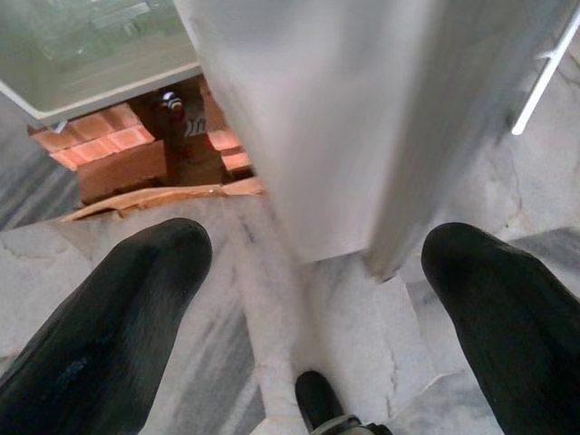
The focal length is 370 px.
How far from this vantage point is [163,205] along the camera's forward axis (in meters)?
0.818

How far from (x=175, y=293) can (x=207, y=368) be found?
0.681 m

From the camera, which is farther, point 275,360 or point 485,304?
point 275,360

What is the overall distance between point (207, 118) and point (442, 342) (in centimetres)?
58.9

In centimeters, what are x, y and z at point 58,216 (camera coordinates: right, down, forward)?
(-54.4, -0.5, 84.5)

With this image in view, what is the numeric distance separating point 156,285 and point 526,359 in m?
0.069

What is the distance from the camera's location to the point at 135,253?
0.072m

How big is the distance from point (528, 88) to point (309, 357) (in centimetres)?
68.2

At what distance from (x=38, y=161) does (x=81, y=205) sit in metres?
0.187

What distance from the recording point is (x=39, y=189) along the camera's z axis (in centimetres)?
87.5

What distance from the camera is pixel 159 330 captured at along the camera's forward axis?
73 mm

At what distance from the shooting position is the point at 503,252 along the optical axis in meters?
0.075

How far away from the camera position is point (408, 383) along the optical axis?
65.4 cm

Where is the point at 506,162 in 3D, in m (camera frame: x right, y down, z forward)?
(0.457, -0.120, 0.785)

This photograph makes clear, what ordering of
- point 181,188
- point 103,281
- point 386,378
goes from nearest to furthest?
point 103,281, point 386,378, point 181,188

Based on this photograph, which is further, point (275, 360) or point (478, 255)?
point (275, 360)

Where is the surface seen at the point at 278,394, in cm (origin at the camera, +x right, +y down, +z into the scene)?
(-2.7, 31.9, 66.4)

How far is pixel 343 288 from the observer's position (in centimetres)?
71.7

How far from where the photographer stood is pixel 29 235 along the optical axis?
2.744 ft

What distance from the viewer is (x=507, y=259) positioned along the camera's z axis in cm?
7.3

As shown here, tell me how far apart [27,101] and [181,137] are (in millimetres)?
314

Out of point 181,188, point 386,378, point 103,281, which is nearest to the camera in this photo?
point 103,281

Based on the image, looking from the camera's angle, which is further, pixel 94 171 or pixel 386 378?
pixel 94 171
